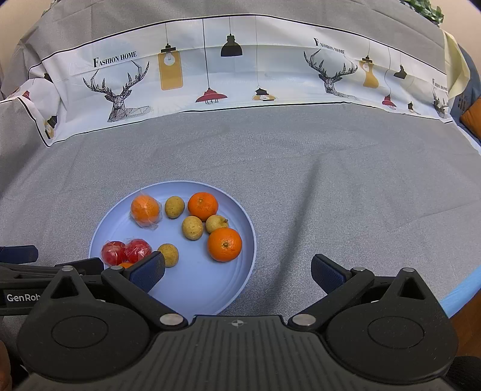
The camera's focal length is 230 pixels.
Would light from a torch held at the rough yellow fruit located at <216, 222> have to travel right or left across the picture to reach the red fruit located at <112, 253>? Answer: left
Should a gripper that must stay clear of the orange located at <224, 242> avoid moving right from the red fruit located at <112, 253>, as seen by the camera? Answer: yes
